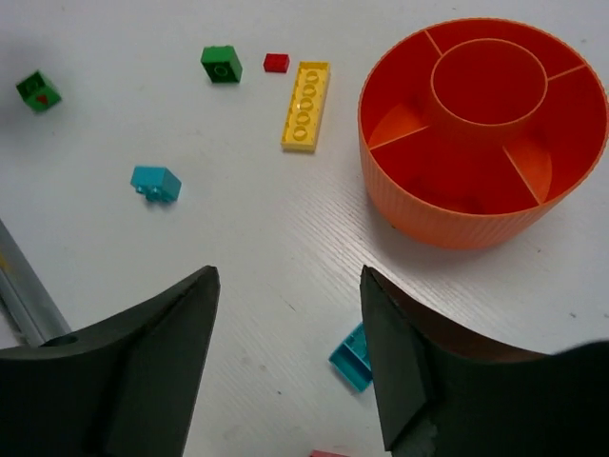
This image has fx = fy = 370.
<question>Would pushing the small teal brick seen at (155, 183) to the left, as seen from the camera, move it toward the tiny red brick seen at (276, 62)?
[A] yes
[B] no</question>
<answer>B</answer>
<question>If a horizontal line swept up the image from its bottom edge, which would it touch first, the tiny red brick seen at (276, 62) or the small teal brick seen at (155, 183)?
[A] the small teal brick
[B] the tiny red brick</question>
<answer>A</answer>
